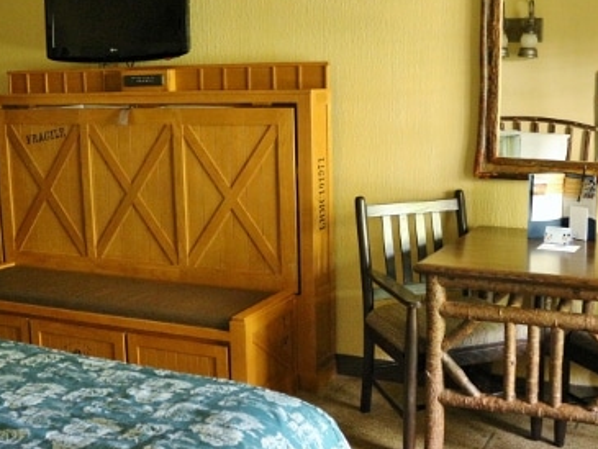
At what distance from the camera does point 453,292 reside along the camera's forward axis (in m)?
3.09

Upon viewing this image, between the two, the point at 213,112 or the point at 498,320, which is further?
the point at 213,112

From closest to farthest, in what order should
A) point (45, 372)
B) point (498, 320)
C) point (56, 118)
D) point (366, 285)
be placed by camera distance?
point (45, 372) < point (498, 320) < point (366, 285) < point (56, 118)

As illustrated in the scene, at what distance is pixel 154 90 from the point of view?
11.8 ft

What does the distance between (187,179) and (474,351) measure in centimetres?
153

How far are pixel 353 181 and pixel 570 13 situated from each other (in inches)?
46.7

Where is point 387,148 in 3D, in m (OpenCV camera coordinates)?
(0.40, -0.35, 3.42)

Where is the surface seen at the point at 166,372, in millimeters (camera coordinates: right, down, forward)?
(-350, 392, 2047)

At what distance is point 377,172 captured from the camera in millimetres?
3455

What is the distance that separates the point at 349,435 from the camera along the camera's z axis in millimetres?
3038

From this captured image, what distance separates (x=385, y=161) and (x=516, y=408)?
1.30 m

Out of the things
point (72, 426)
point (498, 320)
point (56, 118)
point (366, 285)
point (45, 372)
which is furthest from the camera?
point (56, 118)

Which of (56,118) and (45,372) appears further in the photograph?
(56,118)

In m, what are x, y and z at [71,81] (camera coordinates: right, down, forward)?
(-1.19, -0.75, 4.00)

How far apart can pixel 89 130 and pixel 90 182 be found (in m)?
0.26

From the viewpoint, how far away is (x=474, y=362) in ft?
9.27

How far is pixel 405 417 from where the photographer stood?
109 inches

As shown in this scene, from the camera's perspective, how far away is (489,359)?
2.84 m

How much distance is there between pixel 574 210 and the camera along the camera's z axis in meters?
2.88

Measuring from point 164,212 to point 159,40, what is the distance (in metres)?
0.84

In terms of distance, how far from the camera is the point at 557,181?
9.48 ft

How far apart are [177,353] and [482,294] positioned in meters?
1.28

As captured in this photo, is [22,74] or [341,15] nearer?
[341,15]
